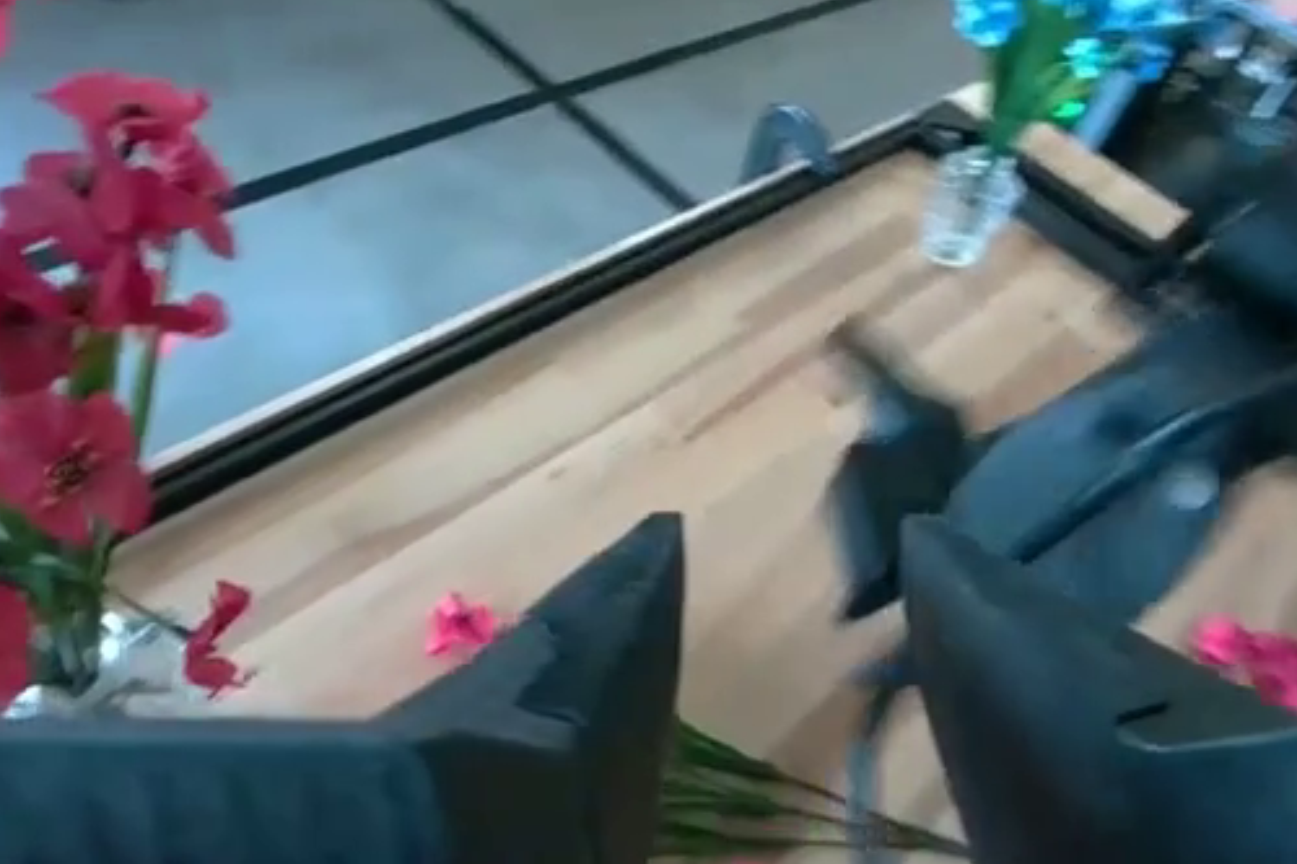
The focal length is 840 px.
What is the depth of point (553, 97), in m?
2.274
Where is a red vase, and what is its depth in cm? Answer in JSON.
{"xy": [110, 665], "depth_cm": 33.0}
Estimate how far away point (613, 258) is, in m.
0.656
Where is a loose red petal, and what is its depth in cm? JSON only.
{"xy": [455, 624], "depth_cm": 46.5}
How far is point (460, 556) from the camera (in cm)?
49.3
